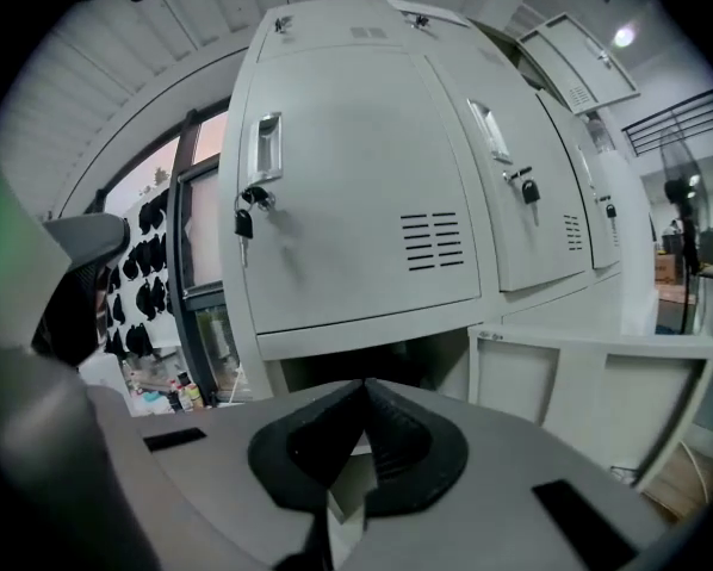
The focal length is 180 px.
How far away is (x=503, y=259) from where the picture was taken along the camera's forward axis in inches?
7.00

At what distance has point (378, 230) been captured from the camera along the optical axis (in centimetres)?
18.1

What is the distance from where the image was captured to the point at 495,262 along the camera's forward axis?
0.182 meters

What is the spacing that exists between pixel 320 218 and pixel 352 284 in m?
0.076

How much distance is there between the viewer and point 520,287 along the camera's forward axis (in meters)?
0.174

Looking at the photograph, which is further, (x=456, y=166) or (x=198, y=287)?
(x=198, y=287)

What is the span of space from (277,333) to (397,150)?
0.246m

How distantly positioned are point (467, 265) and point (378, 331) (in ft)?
0.414

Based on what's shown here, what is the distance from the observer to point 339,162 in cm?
17.8

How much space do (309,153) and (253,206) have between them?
8.7 centimetres

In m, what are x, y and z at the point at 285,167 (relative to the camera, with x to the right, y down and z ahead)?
(-0.081, -0.133, 0.177)

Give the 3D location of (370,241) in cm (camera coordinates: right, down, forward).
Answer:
(1.4, -4.5, 18.2)

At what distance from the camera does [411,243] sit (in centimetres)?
18.2

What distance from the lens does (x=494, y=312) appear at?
0.607ft

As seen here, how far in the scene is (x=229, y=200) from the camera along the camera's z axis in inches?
7.02

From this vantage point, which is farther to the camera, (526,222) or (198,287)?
(198,287)

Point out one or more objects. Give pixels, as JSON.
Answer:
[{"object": "door", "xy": [589, 395]}]
